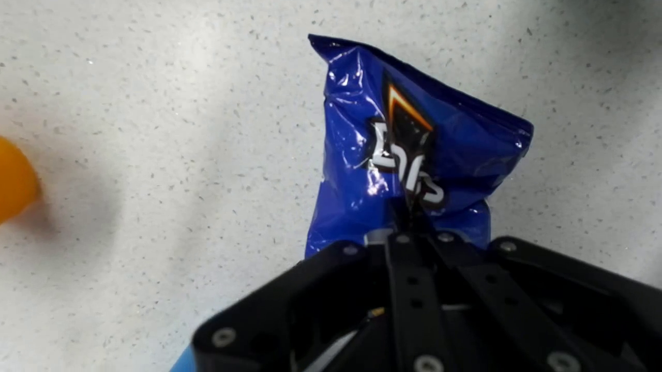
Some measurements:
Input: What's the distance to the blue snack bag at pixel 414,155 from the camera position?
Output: About 0.15 metres
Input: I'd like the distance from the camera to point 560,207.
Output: About 0.24 metres
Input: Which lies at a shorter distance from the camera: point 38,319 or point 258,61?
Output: Point 258,61
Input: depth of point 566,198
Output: About 0.24 metres
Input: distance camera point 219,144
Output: About 0.23 metres
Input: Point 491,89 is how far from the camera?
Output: About 0.22 metres
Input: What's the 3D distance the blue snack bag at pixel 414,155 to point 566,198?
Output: About 0.15 metres
